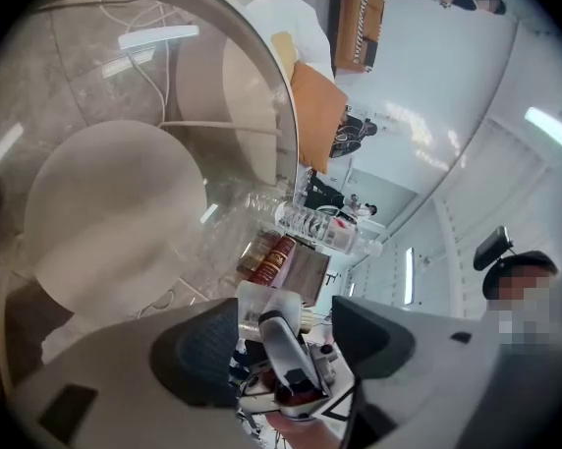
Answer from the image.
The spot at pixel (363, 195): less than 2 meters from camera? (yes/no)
no

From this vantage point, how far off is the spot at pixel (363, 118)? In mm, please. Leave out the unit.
2084

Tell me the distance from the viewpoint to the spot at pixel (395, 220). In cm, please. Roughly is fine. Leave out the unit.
376

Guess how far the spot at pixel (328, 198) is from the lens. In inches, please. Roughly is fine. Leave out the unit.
120

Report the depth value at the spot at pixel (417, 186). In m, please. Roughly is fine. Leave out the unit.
2.63

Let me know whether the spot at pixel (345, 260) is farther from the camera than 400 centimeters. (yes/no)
yes

